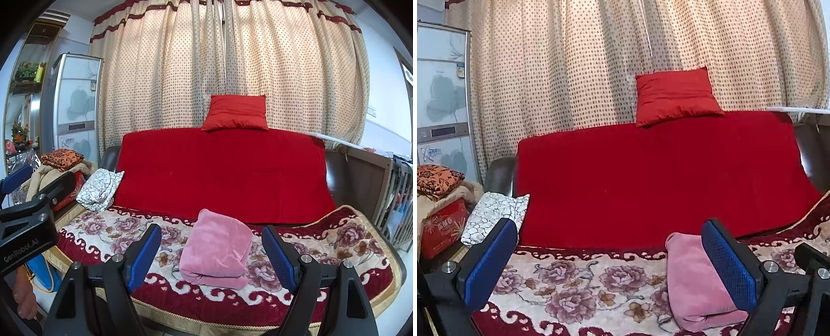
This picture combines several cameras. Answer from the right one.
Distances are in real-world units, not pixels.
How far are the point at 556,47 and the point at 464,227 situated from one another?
1.074 meters

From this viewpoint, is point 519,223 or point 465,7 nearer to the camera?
point 519,223

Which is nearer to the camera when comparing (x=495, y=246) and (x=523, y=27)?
(x=495, y=246)

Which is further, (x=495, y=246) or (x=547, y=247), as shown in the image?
(x=547, y=247)

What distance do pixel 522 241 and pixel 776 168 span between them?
1151 millimetres

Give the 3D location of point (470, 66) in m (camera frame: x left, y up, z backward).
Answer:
(1.039, 0.686, -1.135)

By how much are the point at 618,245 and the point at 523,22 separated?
136.3 centimetres

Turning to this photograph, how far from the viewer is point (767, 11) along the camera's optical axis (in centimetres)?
89.9

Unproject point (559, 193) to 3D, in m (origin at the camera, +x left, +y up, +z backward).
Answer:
(0.282, -0.115, -0.950)

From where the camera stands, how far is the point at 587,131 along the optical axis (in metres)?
1.035

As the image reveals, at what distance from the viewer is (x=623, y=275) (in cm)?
61.6

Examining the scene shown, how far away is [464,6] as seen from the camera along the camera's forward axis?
1.069 meters

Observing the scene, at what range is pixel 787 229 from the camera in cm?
66.9

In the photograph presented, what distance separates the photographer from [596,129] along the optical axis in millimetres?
1028

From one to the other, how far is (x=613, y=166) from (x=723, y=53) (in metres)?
0.898

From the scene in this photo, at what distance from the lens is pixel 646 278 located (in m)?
0.593

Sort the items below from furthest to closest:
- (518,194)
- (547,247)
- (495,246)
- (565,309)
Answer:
(518,194)
(547,247)
(565,309)
(495,246)

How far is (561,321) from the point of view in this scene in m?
0.432

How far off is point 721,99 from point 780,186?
0.592 meters

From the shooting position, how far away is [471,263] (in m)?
0.069

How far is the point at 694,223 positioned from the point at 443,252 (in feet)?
3.303

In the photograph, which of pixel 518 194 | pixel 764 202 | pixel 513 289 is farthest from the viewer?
pixel 518 194

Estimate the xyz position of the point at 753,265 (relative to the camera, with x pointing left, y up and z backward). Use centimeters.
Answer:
(-5.1, -3.8, -6.9)
